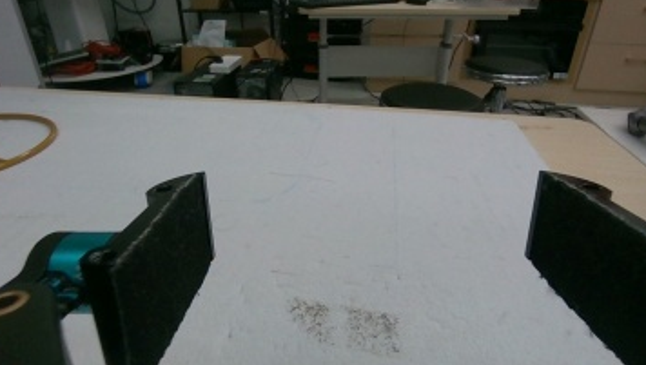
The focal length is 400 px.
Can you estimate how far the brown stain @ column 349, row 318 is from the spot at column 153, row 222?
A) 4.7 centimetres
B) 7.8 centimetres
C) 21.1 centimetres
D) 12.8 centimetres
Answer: D
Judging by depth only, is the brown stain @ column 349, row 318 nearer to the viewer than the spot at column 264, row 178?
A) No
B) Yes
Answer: B
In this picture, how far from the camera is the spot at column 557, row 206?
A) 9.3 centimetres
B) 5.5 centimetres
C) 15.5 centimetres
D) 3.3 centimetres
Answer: A
